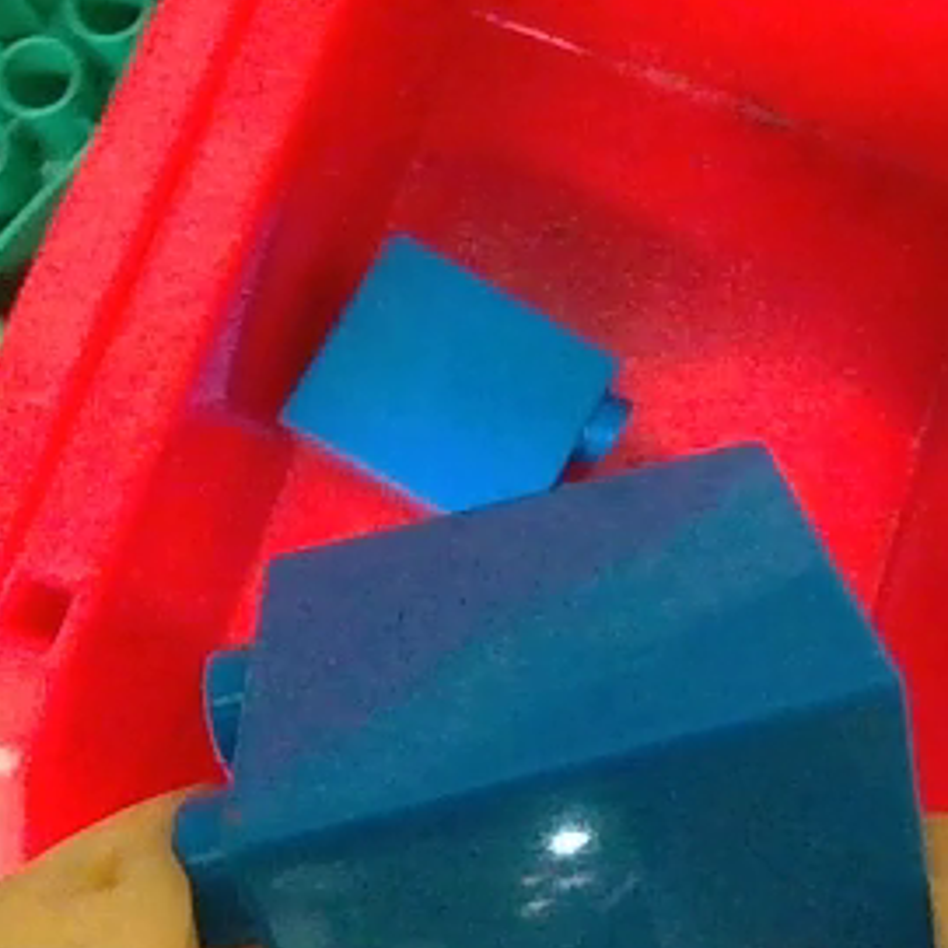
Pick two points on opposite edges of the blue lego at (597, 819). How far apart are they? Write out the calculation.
Real size ≈ 4.0 cm
Opposite edges: (198, 919), (907, 742)
Size in pixels = √((907 − 198)² + (919 − 742)²) = 731 px
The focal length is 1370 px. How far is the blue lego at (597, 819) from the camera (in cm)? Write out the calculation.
Depth = focal length × real size ÷ size in pixels = 1370 × 4.0 ÷ 731 = 7.5 cm
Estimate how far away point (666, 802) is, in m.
0.072
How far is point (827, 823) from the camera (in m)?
0.074
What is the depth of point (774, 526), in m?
0.090
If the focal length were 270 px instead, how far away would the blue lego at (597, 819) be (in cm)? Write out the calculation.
Depth = focal length × real size ÷ size in pixels = 270 × 4.0 ÷ 731 = 1.5 cm
